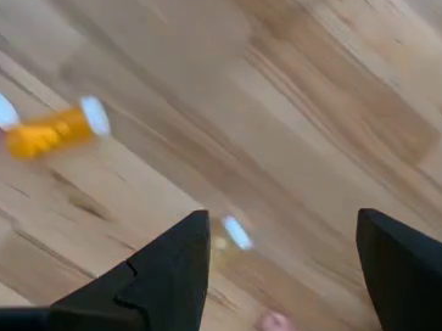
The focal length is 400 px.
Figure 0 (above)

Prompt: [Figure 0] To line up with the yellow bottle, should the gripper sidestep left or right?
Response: left

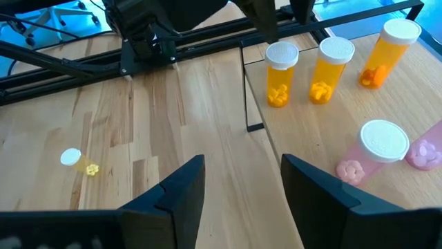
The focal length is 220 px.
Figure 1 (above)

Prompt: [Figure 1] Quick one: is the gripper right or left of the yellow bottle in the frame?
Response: left

